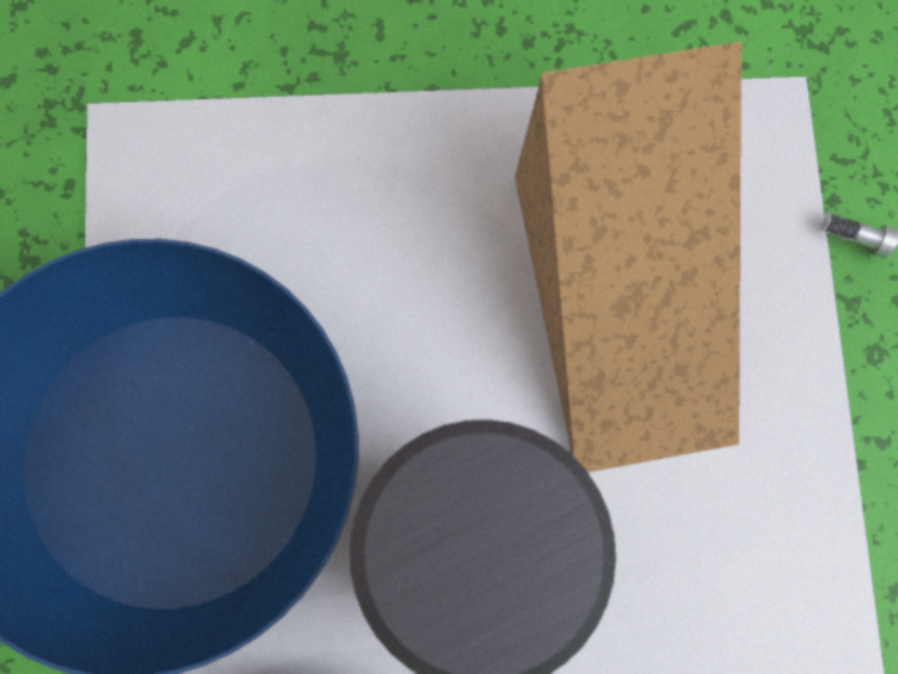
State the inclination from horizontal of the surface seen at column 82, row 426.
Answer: 0°.
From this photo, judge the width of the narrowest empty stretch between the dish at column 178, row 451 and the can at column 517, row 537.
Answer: 0.3 inches.
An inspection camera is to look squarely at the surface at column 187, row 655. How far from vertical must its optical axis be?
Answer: 73°.
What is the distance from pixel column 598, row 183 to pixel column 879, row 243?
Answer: 5.2 inches.
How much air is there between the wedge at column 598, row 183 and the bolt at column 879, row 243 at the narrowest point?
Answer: 1.9 inches.
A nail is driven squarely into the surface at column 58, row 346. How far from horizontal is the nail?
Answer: 30°.
